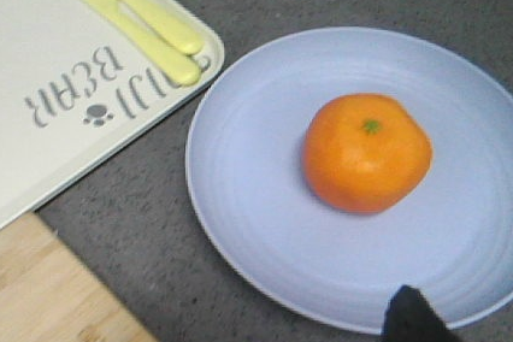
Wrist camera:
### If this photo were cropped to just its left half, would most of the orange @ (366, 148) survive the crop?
no

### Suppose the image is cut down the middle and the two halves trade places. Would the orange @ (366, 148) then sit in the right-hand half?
no

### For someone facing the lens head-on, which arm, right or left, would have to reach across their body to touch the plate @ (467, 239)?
right

